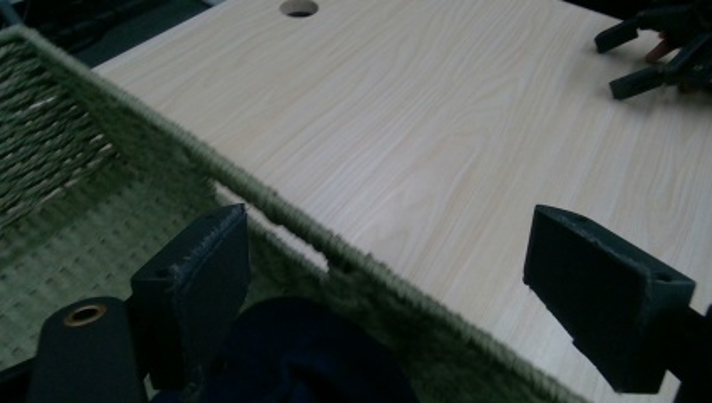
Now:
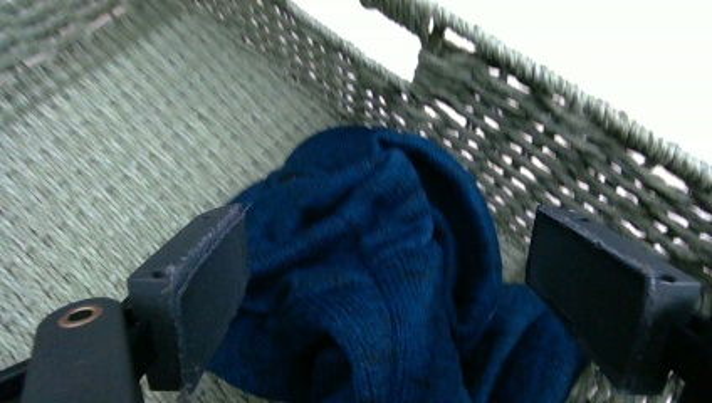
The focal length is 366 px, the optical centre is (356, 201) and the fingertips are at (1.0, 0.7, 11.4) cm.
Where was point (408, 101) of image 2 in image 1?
[329, 291]
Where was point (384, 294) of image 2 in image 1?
out of view
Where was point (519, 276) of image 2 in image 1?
out of view
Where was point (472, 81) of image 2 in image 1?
[375, 295]
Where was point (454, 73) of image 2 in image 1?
[358, 286]
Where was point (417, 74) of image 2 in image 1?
[330, 277]
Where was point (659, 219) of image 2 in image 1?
out of view
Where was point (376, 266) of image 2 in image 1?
out of view
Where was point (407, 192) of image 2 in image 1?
out of view
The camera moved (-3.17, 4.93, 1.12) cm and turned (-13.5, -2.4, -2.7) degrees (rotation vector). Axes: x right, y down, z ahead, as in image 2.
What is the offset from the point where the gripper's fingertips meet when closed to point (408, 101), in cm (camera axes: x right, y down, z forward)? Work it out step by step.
Match in image 1: (329, 291)
Lens distortion: small
Without the rotation = (329, 291) rotated by (13.5, 2.4, 2.7) degrees = (343, 202)
Disparity in y = 202 − 101 = 101 px
Pixels from centre = 202 − 201 = 1 px
Depth = (focal length × move down − pixels from centre × move ahead) ÷ disparity = (366 × 4.93 − 1 × 1.12) ÷ 101 = (1804.38 − 1.12) ÷ 101 = 1803.26 ÷ 101 = 17.9 cm
Right of the camera = (x − centre x) × depth ÷ focal length = (408 − 356) × 17.9 ÷ 366 = 2.5 cm
Down from the camera = (y − centre y) × depth ÷ focal length = (101 − 201) × 17.9 ÷ 366 = -4.9 cm
Offset = (right, down, depth) − fingertips = (2.5, -4.9, 17.9) − (1.0, 0.7, 11.4) = (1.5, -5.6, 6.5) cm
Between the fingers? no
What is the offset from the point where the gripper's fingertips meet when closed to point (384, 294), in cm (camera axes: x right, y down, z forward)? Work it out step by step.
Match in image 1: out of view, so can't triangulate
Estimated depth ≈ 12.5 cm
Right of the camera = (x − centre x) × depth ÷ focal length = (384 − 356) × 12.5 ÷ 366 = 1.0 cm
Down from the camera = (y − centre y) × depth ÷ focal length = (294 − 201) × 12.5 ÷ 366 = 3.2 cm
Offset = (right, down, depth) − fingertips = (1.0, 3.2, 12.5) − (1.0, 0.7, 11.4) = (0.0, 2.5, 1.1) cm
Between the fingers? no
